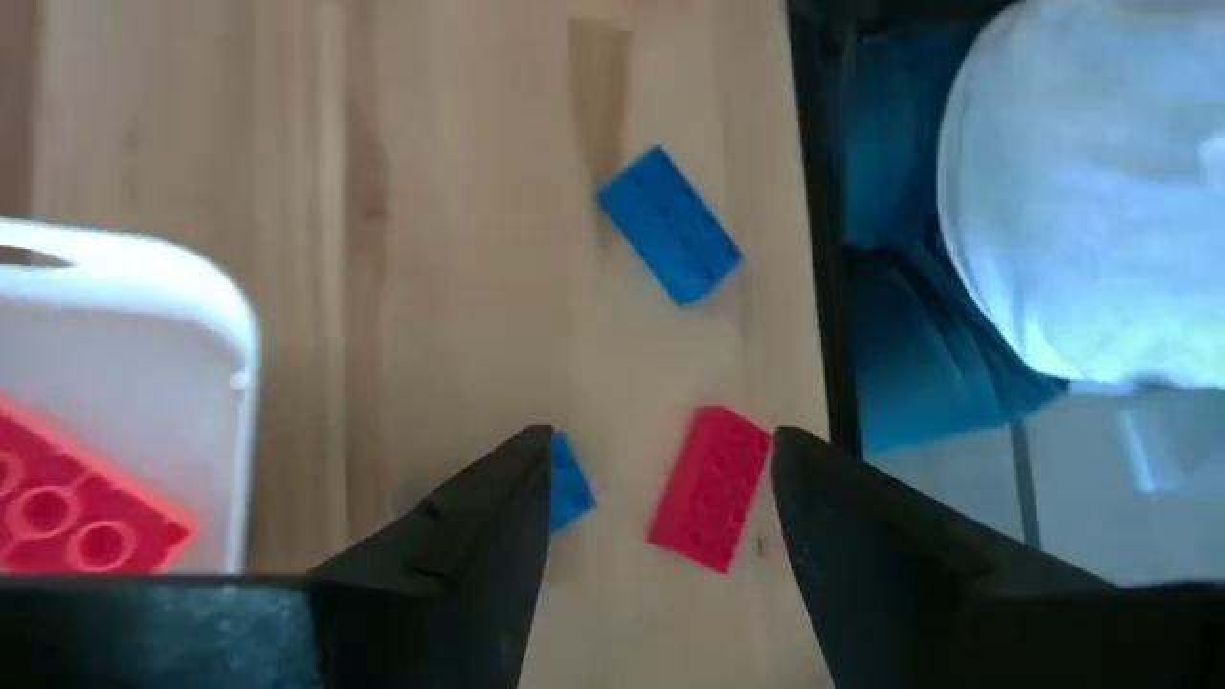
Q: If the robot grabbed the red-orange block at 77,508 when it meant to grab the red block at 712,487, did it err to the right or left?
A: left
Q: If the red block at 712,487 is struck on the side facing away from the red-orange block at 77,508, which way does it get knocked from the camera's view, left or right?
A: left
